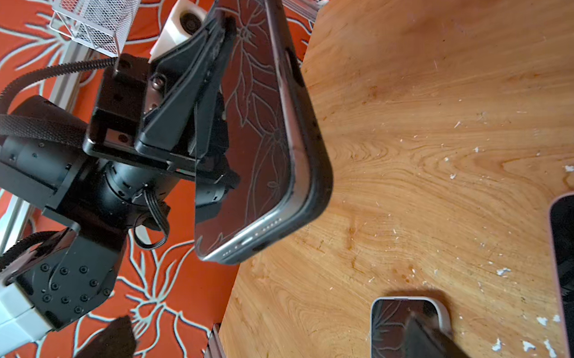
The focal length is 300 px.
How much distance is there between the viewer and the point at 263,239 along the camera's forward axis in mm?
105

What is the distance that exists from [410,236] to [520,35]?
0.183 m

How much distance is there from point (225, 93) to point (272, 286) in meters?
0.405

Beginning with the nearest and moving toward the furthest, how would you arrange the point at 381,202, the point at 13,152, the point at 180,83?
1. the point at 180,83
2. the point at 13,152
3. the point at 381,202

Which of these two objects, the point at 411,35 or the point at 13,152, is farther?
the point at 411,35

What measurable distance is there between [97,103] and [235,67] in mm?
97

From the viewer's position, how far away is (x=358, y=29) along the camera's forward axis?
1.629 ft

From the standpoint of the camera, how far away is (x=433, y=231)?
27.8 cm

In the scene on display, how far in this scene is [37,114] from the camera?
21.8cm

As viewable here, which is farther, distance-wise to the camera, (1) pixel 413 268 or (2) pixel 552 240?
(1) pixel 413 268

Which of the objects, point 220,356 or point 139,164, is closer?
point 139,164

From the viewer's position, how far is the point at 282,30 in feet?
0.394

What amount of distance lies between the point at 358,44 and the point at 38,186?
1.478ft

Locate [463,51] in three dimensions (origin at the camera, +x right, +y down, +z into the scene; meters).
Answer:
(0.171, -0.118, 0.301)

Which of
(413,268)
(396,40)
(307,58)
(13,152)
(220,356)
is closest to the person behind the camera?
(13,152)

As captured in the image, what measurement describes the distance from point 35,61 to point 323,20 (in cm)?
56.7

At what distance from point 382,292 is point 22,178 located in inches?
12.76

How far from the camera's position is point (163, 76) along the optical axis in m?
0.194

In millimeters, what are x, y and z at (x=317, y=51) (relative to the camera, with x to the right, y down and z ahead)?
(61, -251, 625)

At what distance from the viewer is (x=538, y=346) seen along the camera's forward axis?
0.647ft

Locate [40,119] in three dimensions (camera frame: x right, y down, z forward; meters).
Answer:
(-0.186, -0.042, 0.216)

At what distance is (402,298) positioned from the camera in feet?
0.894

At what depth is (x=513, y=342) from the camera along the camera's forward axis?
0.208 meters
